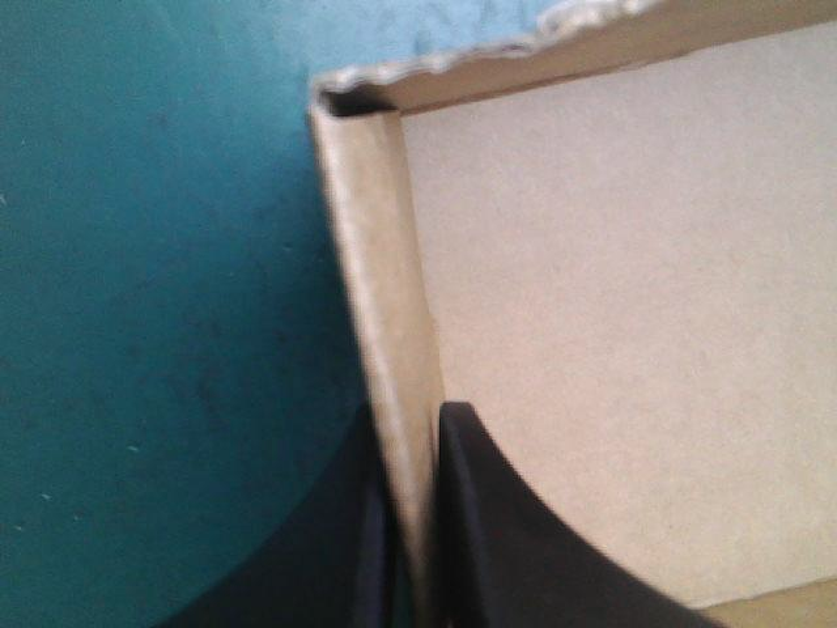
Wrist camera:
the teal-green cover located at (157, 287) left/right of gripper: Left
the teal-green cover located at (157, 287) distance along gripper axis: 67 mm
